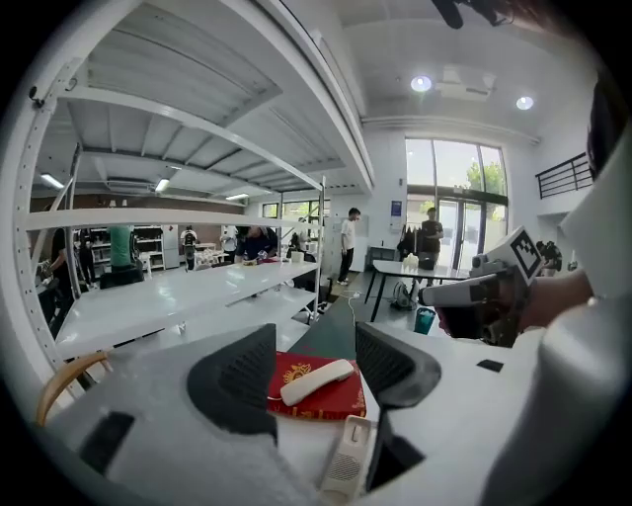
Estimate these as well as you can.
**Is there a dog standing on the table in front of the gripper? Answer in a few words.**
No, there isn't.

**Length of the straight line joining the point at (313,314) and the white telephone handset @ (316,382)? Use m. Round it. Digits only.**
1.6

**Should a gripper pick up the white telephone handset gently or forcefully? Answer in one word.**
Gently

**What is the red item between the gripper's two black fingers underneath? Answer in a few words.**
A white handset

**If I'm looking through this camera, how far away is the point at (313,314)? Use m. Round it. Digits only.**
1.8

